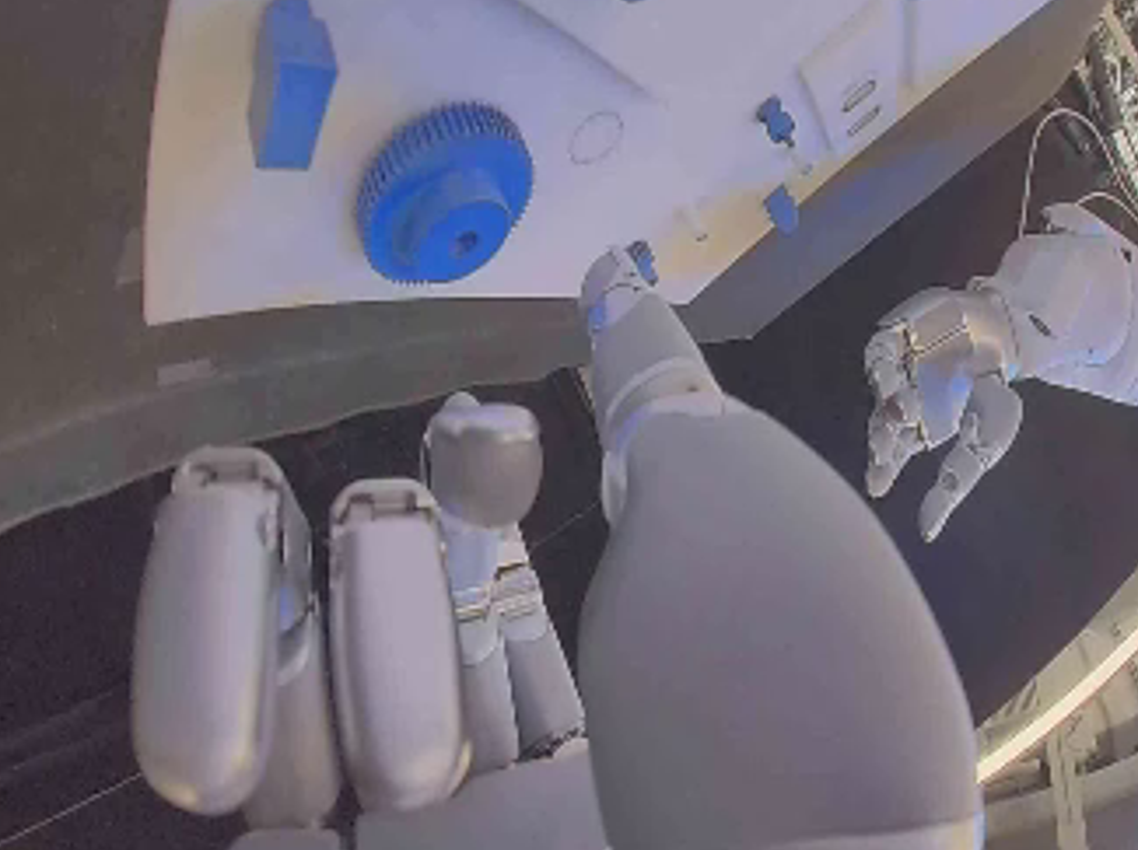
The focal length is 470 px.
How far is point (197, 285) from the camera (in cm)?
10.6
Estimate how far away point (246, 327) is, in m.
0.145
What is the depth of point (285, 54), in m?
0.062
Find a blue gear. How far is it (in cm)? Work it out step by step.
Position in the image: (449, 187)
Opposite edges: (444, 106), (444, 281)
Span in pixels = 281 − 106 = 175 px
True span ≈ 4.7 cm
Distance from the camera = focal length × true span ÷ span in pixels = 470 × 4.7 ÷ 175 = 12.6 cm
